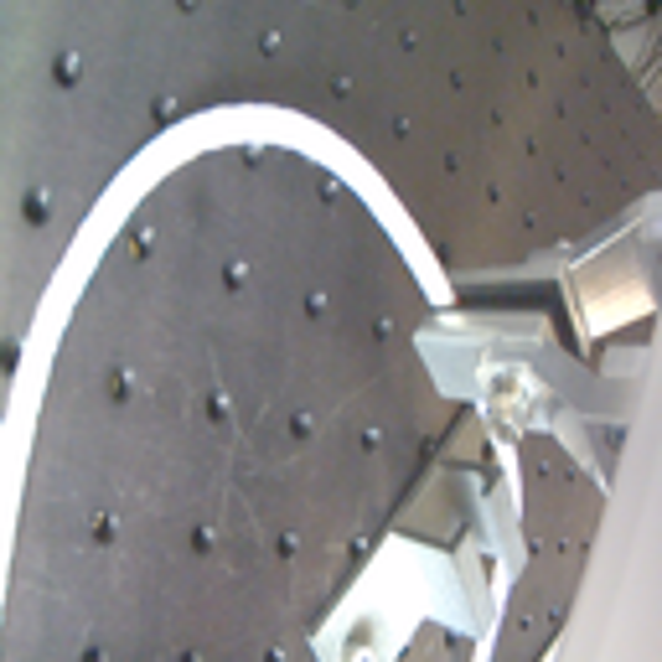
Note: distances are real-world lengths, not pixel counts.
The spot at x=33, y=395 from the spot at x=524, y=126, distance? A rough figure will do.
about 0.19 m
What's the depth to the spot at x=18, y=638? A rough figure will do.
about 0.10 m
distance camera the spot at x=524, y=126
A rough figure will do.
about 0.21 m
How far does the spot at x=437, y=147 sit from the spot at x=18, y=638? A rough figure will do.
about 0.16 m
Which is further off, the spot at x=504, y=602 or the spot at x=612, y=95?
the spot at x=612, y=95
